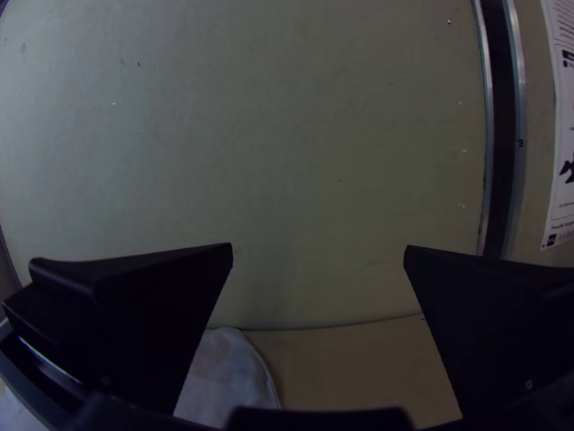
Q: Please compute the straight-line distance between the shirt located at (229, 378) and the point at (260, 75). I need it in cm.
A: Around 52.4 centimetres.
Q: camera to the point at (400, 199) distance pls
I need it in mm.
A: 457 millimetres.
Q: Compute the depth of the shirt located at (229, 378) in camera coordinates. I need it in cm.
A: It's about 42.2 centimetres away.
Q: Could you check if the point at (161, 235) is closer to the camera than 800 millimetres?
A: yes
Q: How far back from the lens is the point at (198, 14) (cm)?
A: The camera is 37.5 centimetres from the point at (198, 14).
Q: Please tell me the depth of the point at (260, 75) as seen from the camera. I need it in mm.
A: Depth: 407 millimetres.
